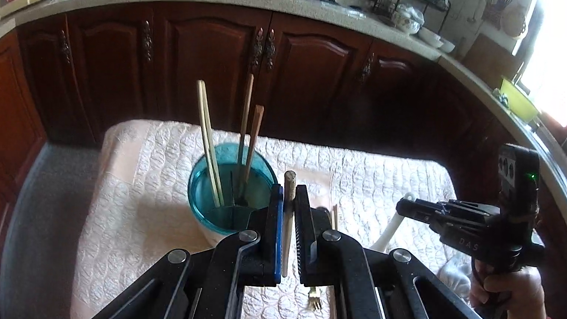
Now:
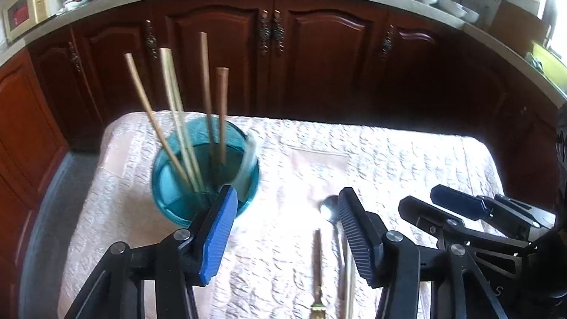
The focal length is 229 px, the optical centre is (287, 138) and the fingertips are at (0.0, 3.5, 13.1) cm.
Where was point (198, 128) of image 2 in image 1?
[227, 150]
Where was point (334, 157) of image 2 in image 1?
[321, 175]
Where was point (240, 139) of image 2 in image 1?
[261, 162]
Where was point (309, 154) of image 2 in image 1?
[301, 172]
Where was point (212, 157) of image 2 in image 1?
[235, 176]
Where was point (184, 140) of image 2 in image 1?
[211, 158]
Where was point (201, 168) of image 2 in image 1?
[222, 184]
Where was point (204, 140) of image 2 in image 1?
[230, 160]
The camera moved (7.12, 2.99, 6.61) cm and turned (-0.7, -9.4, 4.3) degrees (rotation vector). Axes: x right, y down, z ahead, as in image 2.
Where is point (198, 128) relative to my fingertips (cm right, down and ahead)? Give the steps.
In image 1: (227, 150)
Lens distortion: small
With the camera's turn undone = (227, 150) rotated by (0.7, 9.4, -4.3) degrees = (267, 150)
Disparity in x = 267 - 198 = 69 px
Pixels from centre = 267 - 287 = -20 px
Depth = (focal length × move right - pixels from centre × move ahead) / disparity = (229 × 7.12 - (-20) × 6.61) / 69 = (1630.48 - (-132.2)) / 69 = 1762.68 / 69 = 25.5 cm
Right of the camera ≈ -10.4 cm
Down from the camera ≈ -1.2 cm
Offset = (right, down, depth) - fingertips = (-10.4, -1.2, 25.5) - (0.0, 3.5, 13.1) = (-10.4, -4.7, 12.4) cm
Is that point where the fingertips would close? no
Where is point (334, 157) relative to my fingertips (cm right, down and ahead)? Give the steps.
In image 1: (321, 175)
Lens distortion: small
With the camera's turn undone = (321, 175) rotated by (0.7, 9.4, -4.3) degrees = (363, 169)
Disparity in x = 363 - 334 = 29 px
Pixels from centre = 363 - 287 = 76 px
Depth = (focal length × move right - pixels from centre × move ahead) / disparity = (229 × 7.12 - 76 × 6.61) / 29 = (1630.48 - 502.36) / 29 = 1128.12 / 29 = 38.9 cm
Right of the camera ≈ 8.2 cm
Down from the camera ≈ 3.2 cm
Offset = (right, down, depth) - fingertips = (8.2, 3.2, 38.9) - (0.0, 3.5, 13.1) = (8.2, -0.3, 25.8) cm
Is that point where the fingertips would close? no
